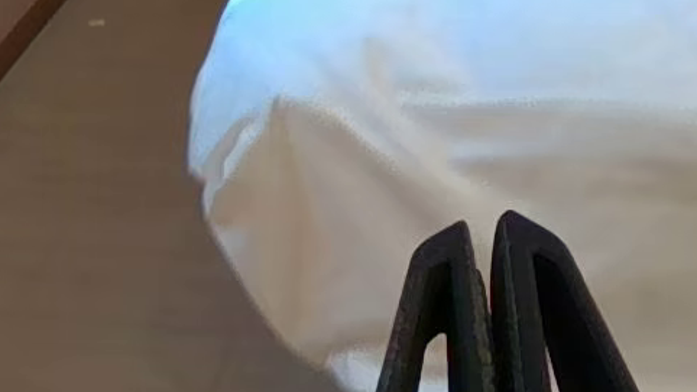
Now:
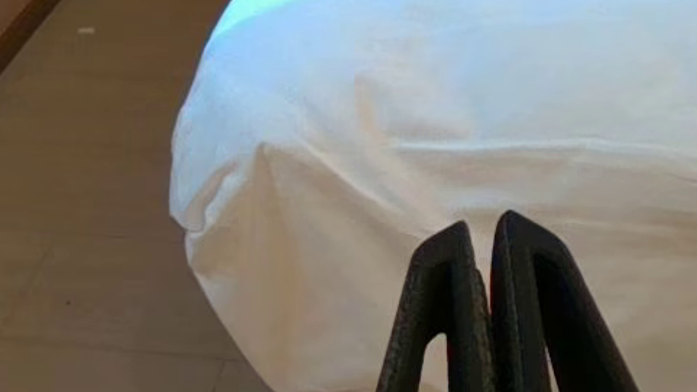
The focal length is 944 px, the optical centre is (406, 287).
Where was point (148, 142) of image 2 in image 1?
[158, 128]
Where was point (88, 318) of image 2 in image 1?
[102, 294]
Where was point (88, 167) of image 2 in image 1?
[100, 151]
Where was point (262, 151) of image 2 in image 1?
[277, 103]
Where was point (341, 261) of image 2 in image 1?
[351, 209]
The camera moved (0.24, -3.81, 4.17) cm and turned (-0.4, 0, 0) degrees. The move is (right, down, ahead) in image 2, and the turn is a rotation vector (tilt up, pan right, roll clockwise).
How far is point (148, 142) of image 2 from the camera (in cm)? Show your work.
Match in image 1: (158, 128)
Lens distortion: small
Corrected for the turn = (158, 128) rotated by (0.4, 0, 0) degrees = (158, 121)
Parallax in y = 121 - 142 = -21 px
Pixels from centre = 121 - 287 = -166 px
Depth = (focal length × move down - pixels from centre × move ahead) / parallax = (944 × (-3.81) - (-166) × 4.17) / (-21) = (-3596.64 - (-692.22)) / (-21) = -2904.42 / (-21) = 138.3 cm
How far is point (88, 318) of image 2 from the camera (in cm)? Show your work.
Match in image 1: (102, 294)
Lens distortion: small
Corrected for the turn = (102, 294) rotated by (0.4, 0, 0) degrees = (102, 287)
Parallax in y = 287 - 318 = -31 px
Pixels from centre = 287 - 287 = 0 px
Depth = (focal length × move down - pixels from centre × move ahead) / parallax = (944 × (-3.81) - 0 × 4.17) / (-31) = (-3596.64 - 0) / (-31) = -3596.64 / (-31) = 116.0 cm
